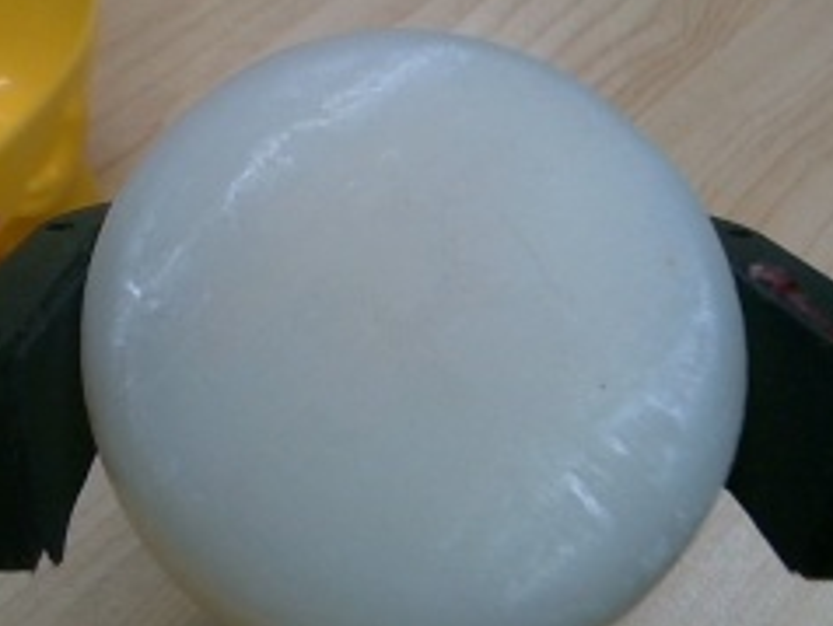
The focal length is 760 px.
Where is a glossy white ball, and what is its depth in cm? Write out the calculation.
Position in the image: (418, 333)
Edge pixels: (85, 330), (740, 330)
Span in the image = 740 - 85 = 655 px
Physical span: about 5.5 cm
Depth = focal length * physical span / span in the image = 760 * 5.5 / 655 = 6.4 cm
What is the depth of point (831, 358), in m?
0.066
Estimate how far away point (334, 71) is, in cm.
6.8
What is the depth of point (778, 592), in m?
0.148
